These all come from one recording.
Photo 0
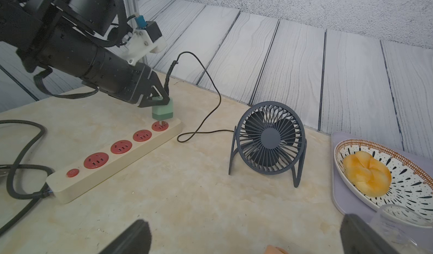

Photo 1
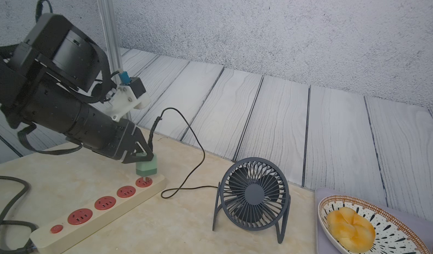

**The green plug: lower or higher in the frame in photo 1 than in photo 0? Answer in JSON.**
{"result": "lower"}

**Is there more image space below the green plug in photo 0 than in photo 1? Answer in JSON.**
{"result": "yes"}

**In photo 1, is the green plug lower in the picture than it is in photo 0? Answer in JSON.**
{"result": "yes"}

